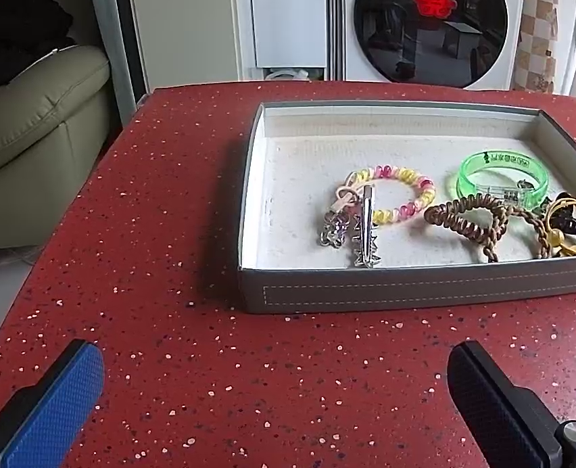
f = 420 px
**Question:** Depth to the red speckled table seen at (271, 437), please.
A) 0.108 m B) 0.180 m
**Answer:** B

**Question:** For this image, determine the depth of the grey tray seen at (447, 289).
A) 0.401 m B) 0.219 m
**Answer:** B

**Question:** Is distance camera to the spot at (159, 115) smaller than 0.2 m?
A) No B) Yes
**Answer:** A

